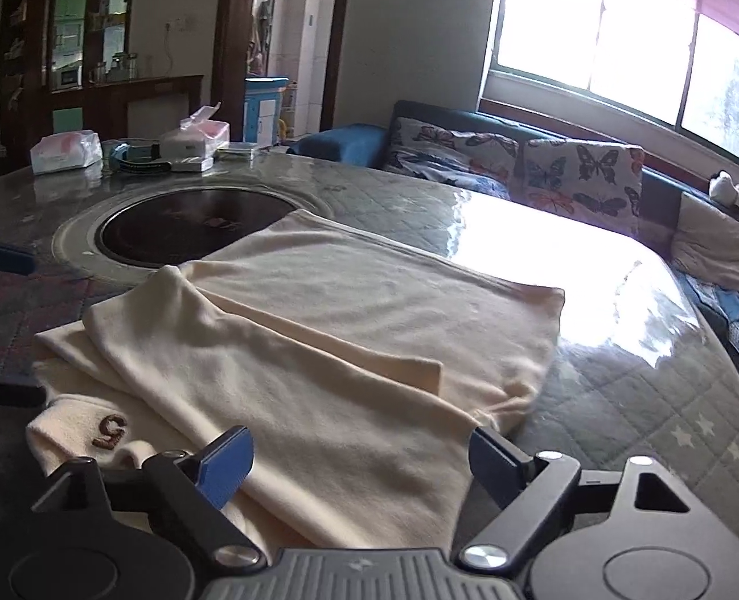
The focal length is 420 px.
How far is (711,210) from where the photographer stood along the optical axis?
5.191 ft

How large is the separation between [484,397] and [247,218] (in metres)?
0.332

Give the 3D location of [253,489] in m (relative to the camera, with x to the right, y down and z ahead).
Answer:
(-0.047, 0.077, 0.156)

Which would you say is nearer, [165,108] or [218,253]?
[218,253]

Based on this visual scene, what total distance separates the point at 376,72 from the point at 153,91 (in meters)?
1.267

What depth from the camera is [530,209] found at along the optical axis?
63.1 centimetres

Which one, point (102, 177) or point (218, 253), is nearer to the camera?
point (218, 253)

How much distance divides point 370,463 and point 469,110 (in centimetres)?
219.6

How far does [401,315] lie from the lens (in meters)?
0.304

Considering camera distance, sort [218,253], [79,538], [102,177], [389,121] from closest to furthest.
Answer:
[79,538]
[218,253]
[102,177]
[389,121]

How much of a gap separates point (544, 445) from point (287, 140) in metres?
4.437

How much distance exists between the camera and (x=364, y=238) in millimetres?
412

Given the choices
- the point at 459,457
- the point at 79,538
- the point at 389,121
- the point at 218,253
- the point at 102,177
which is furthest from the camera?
the point at 389,121

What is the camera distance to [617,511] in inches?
2.34

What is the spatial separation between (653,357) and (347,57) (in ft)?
7.399

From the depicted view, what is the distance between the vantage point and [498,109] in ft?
7.359

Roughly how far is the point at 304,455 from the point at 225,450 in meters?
0.078

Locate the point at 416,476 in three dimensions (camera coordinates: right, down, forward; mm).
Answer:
(21, 76, 172)

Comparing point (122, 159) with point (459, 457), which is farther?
point (122, 159)

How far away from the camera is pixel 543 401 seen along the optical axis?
0.249 meters

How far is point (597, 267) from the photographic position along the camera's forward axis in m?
0.468

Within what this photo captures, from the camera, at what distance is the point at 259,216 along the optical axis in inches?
18.17

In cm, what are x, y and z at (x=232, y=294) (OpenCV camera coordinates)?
(-10.1, -0.5, 30.0)
